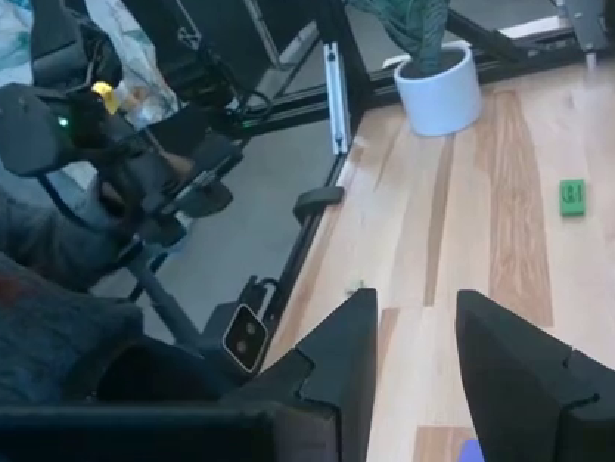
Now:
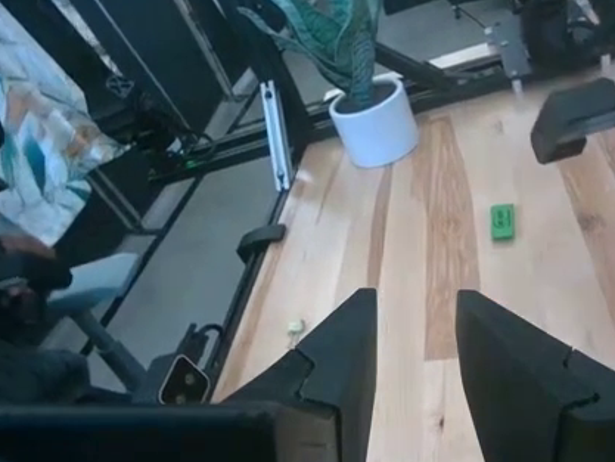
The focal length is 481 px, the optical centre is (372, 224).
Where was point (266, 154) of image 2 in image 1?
[324, 117]
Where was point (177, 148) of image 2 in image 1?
[235, 107]
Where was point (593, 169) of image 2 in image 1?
out of view
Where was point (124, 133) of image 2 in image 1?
[187, 89]
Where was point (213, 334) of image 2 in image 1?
[270, 288]
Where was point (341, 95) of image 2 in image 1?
[406, 60]
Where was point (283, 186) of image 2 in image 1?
[341, 150]
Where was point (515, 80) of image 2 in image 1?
[589, 53]
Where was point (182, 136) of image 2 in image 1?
[240, 95]
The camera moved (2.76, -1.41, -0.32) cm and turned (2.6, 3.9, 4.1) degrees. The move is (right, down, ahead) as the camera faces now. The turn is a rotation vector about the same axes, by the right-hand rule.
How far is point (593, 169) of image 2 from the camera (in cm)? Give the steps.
Match in image 1: out of view, so can't triangulate
Depth by eye ≈ 45.3 cm
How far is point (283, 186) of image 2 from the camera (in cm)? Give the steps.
Match in image 1: (341, 150)
Lens distortion: small
With the camera's turn undone = (341, 150) rotated by (-2.6, -3.9, -4.1) degrees = (304, 175)
Shift in x = 304 − 283 = 21 px
Pixels from centre = 304 − 372 = -68 px
Depth = (focal length × move right − pixels from centre × move ahead) ÷ shift = (481 × 2.76 − (-68) × (-0.32)) ÷ 21 = (1327.56 − 21.76) ÷ 21 = 1305.8 ÷ 21 = 62.2 cm
